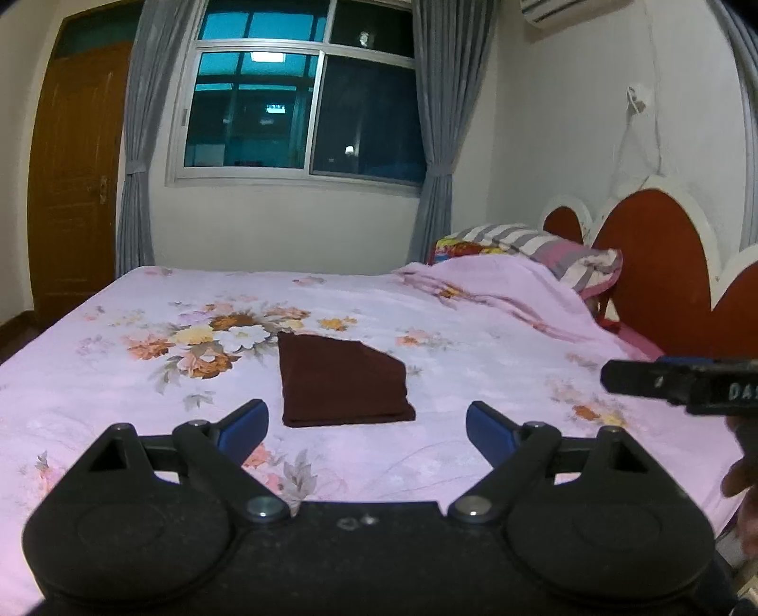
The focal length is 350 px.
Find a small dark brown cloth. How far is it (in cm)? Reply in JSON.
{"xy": [332, 381], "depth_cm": 61.9}
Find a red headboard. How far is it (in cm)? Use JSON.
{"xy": [662, 294], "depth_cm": 94.5}
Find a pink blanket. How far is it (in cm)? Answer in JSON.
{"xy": [522, 287], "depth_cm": 106.7}
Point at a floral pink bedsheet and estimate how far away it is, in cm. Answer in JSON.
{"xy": [169, 347], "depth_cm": 66.7}
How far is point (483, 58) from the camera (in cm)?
186.8
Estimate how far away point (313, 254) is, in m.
2.142
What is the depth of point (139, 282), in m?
1.065
